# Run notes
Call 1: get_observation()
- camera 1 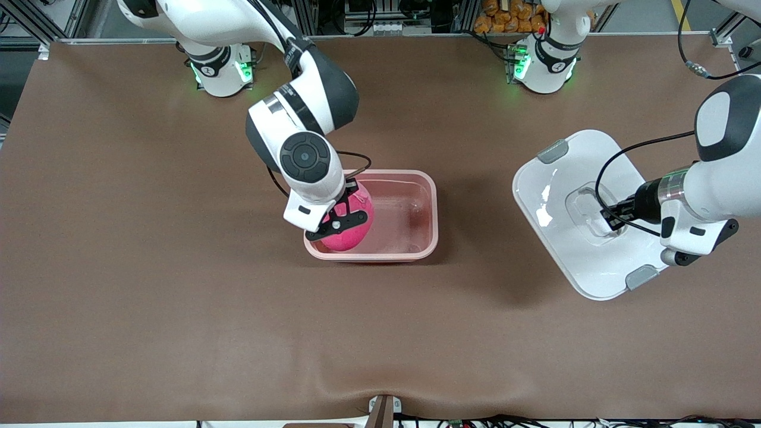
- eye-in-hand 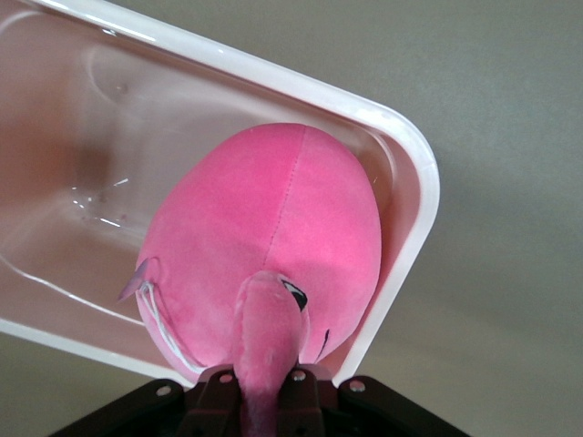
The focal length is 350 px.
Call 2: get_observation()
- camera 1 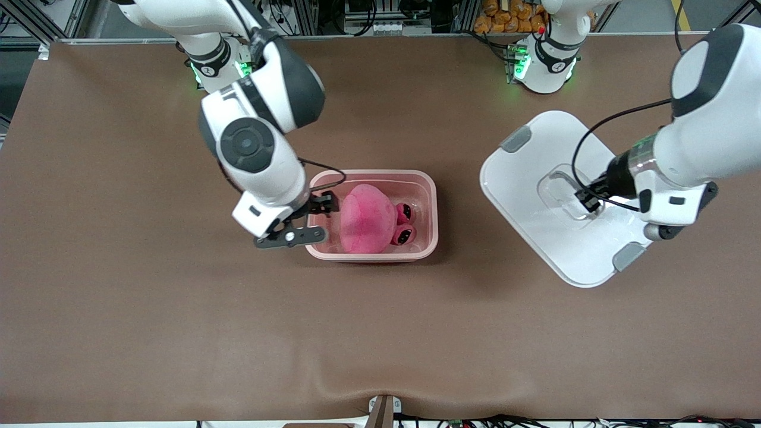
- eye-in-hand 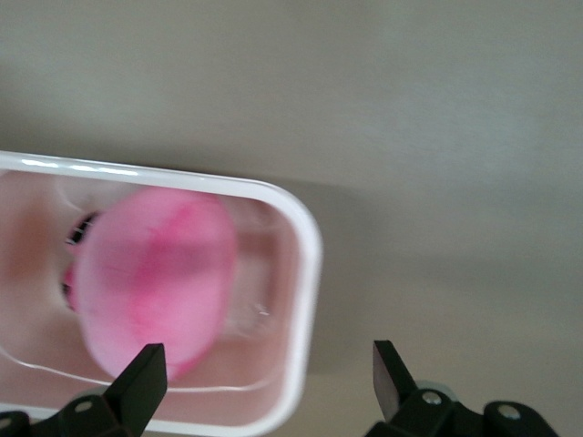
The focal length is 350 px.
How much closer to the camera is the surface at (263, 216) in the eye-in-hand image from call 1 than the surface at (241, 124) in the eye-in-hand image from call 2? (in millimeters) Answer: 223 mm.
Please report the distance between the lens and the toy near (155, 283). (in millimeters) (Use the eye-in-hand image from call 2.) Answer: Roughly 284 mm.
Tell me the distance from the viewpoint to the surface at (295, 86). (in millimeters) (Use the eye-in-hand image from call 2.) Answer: Roughly 389 mm.
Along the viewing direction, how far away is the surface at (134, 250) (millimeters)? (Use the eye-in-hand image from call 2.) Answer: Roughly 282 mm.
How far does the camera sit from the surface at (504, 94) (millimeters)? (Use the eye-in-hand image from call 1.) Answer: Roughly 324 mm.
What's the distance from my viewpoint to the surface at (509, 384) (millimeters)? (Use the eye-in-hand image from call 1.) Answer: Roughly 436 mm.
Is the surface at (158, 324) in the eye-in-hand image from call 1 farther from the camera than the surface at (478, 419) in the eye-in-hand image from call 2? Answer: Yes.
